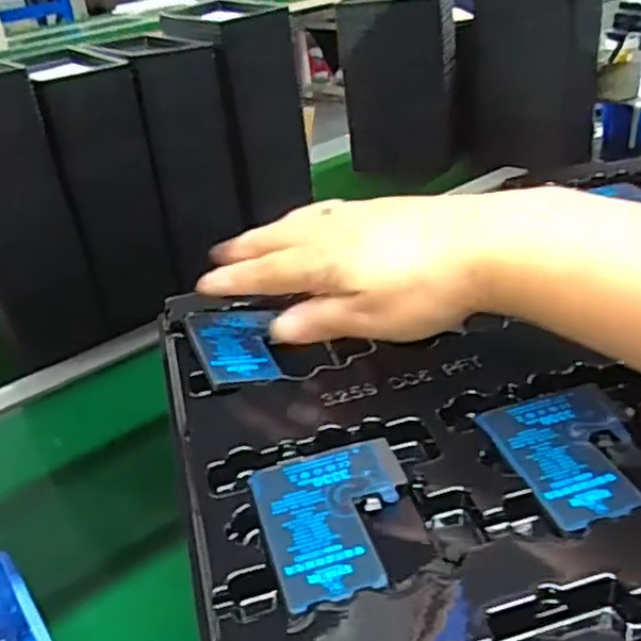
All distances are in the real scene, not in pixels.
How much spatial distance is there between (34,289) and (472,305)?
1.907ft

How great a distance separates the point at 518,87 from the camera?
1132mm

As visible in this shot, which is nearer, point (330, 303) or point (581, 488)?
point (581, 488)

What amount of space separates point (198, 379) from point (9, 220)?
0.44 metres

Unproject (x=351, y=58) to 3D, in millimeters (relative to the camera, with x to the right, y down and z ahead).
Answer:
(50, -413, 1155)

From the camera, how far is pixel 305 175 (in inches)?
36.82

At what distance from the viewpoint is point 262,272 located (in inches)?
13.39

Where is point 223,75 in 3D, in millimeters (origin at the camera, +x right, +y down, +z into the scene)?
(-110, -276, 828)

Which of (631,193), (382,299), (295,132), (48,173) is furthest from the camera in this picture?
(295,132)

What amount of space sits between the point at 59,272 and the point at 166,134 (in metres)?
0.19

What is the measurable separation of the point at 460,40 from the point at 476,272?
3.369 ft

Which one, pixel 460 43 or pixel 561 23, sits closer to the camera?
pixel 561 23

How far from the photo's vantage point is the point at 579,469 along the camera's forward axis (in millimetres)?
280

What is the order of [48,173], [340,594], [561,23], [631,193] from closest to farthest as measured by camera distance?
[340,594] → [631,193] → [48,173] → [561,23]

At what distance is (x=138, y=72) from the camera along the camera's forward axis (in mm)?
745

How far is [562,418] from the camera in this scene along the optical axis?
30.8cm

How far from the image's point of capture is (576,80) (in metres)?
1.08

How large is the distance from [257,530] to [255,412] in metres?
0.12

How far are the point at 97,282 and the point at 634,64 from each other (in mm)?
854

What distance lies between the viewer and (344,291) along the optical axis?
0.31 m

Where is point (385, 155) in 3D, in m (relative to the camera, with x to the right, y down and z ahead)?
(0.109, -0.273, 1.213)

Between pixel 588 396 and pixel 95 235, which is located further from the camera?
pixel 95 235

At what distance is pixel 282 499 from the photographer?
0.28 metres
